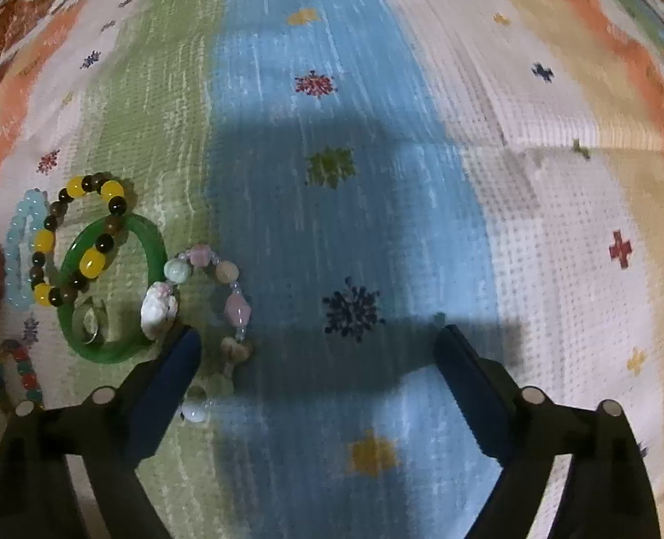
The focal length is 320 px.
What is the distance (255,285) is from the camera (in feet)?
0.409

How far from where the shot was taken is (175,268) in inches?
4.86

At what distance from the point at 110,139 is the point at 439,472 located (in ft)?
0.795

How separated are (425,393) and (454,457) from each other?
3.2 cm

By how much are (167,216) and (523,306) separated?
0.532 feet

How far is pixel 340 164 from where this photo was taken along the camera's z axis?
13.2 centimetres

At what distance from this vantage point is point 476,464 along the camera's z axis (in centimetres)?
10.2

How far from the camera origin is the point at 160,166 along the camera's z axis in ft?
0.460

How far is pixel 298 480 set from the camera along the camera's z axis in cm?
10.6

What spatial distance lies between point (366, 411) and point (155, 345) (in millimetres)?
92

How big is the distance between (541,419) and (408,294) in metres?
0.070

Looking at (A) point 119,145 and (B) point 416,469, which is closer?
(B) point 416,469

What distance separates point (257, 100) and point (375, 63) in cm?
6.7

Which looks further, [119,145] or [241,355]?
[119,145]

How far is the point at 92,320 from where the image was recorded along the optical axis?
12.4 cm

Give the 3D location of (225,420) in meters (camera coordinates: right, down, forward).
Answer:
(-0.042, 0.061, 0.113)

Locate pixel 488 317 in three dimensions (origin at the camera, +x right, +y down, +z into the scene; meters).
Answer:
(0.062, 0.020, 0.115)

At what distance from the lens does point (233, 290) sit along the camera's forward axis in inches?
4.91

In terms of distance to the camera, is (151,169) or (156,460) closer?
(156,460)

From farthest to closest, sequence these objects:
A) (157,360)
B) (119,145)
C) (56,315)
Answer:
(119,145) → (56,315) → (157,360)

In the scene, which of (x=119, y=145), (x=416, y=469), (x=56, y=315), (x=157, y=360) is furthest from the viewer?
(x=119, y=145)

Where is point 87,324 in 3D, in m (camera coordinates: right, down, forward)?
(-0.122, 0.030, 0.124)

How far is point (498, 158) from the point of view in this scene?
12.8cm
